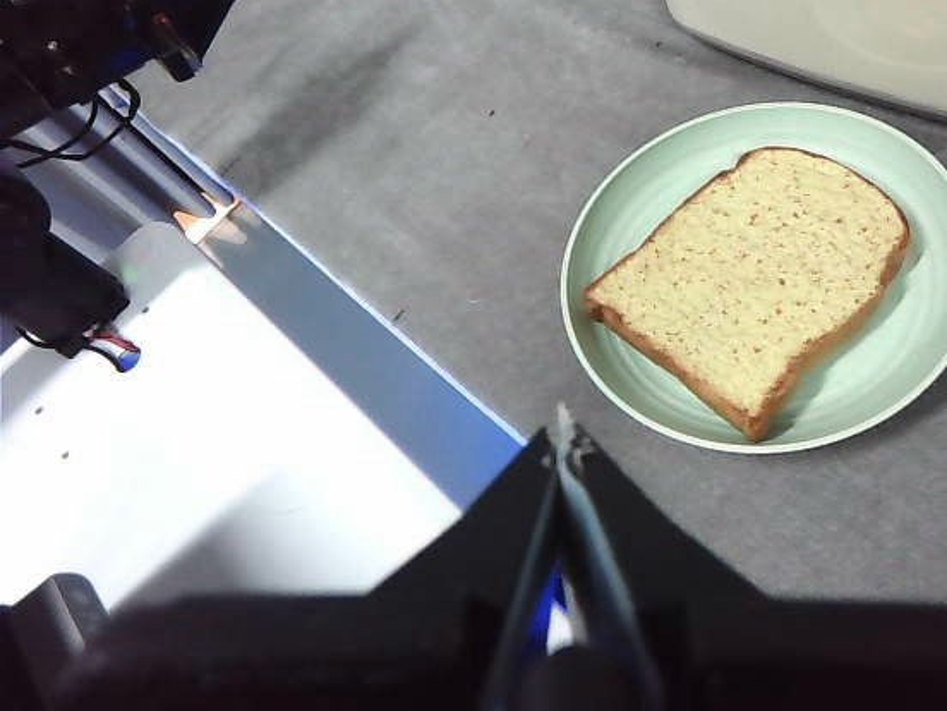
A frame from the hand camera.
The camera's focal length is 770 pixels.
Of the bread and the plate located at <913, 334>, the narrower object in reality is the bread.
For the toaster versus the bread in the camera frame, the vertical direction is up.
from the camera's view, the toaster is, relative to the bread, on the right.
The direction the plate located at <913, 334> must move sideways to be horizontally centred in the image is left.
